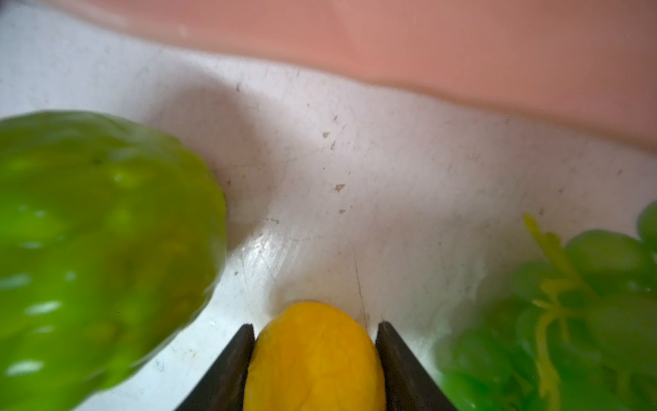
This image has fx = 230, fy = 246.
Comparing the point at x=66, y=247 and the point at x=435, y=97, the smaller distance from the camera belongs to the point at x=66, y=247.
The range from the camera to the point at x=149, y=378 is 12.4 centimeters.
The point at x=234, y=146 sits 9.3 centimeters from the camera.
The Euclidean distance from the point at x=66, y=247 to the point at x=149, y=378 measures 12.2 centimeters.
Looking through the camera, the point at x=331, y=29 is about 8.0 centimeters away.
